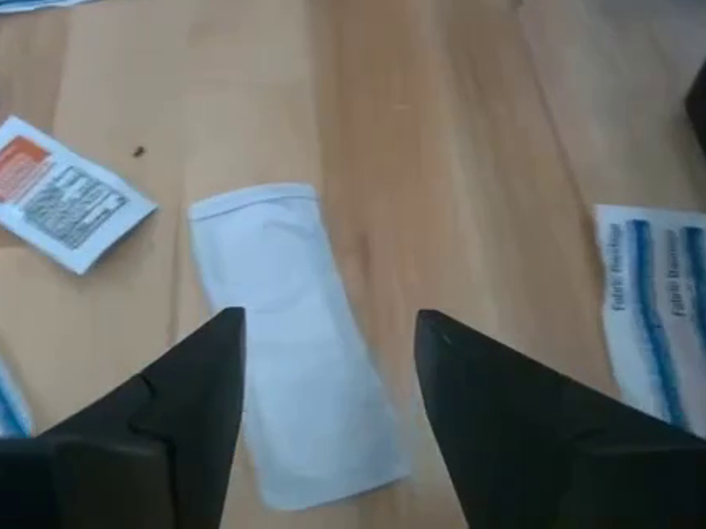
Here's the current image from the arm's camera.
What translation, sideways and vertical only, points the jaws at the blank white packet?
Left by 0.3 inches, down by 0.6 inches
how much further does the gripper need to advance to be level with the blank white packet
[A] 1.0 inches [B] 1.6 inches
A
